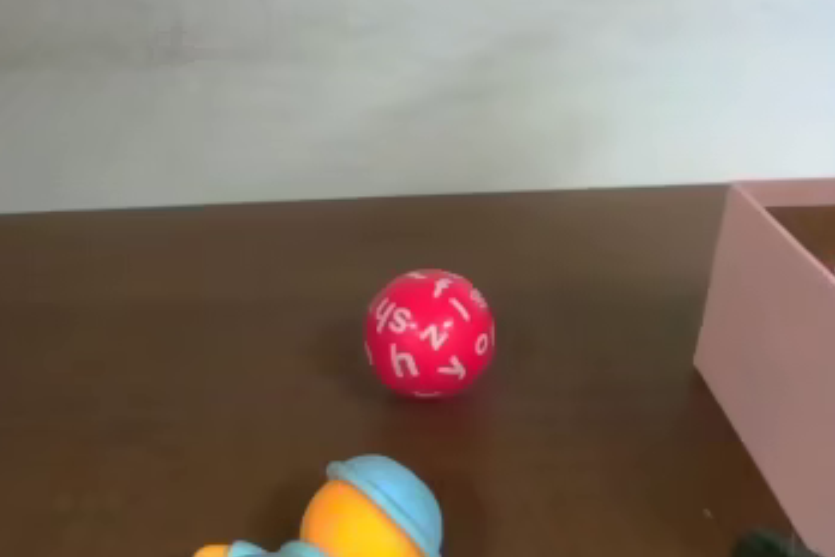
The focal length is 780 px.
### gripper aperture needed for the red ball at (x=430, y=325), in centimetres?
About 6.2 centimetres.

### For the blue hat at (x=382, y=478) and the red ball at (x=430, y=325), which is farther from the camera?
The red ball.

